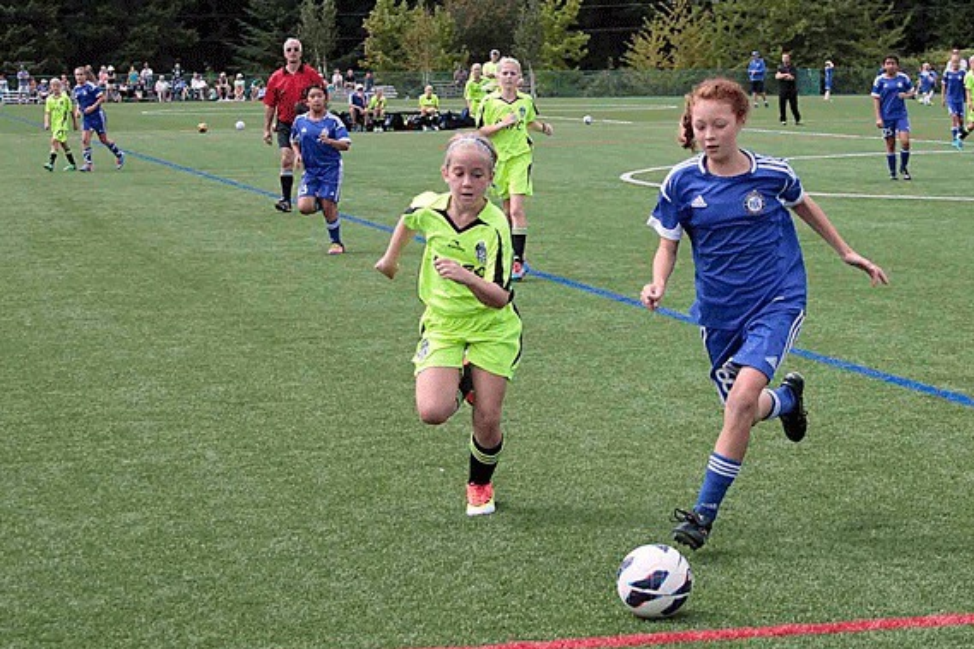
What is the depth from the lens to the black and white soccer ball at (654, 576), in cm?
562.5
